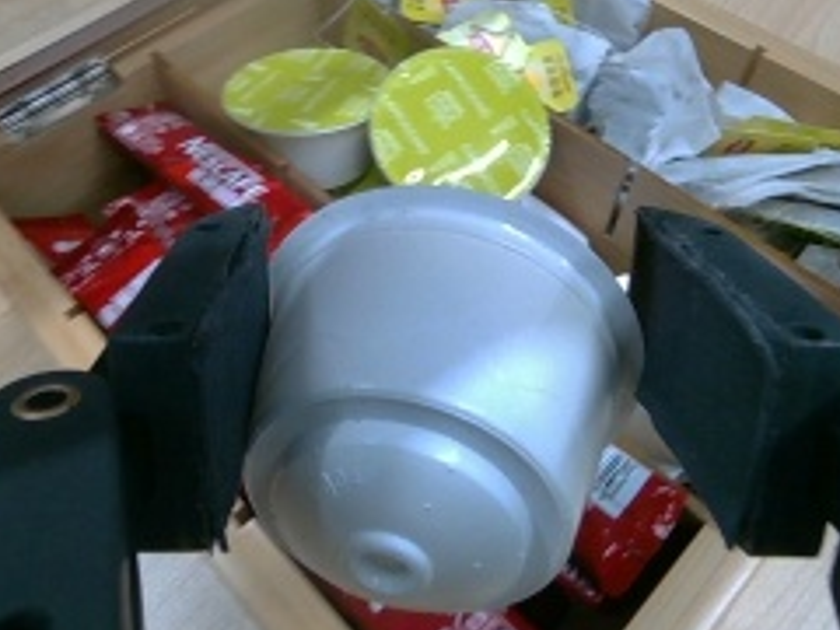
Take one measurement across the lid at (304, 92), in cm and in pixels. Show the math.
Physical span ≈ 4.7 cm
Edges: (222, 92), (372, 92)
Span in the image = 372 - 222 = 150 px
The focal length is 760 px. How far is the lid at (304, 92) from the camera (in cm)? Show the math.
Depth = focal length · physical span / span in the image = 760 · 4.7 / 150 = 23.8 cm
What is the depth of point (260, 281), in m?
0.088
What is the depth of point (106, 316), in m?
0.188
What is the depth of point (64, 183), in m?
0.247
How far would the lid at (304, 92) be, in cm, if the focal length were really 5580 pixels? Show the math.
Depth = focal length · physical span / span in the image = 5580 · 4.7 / 150 = 174.8 cm
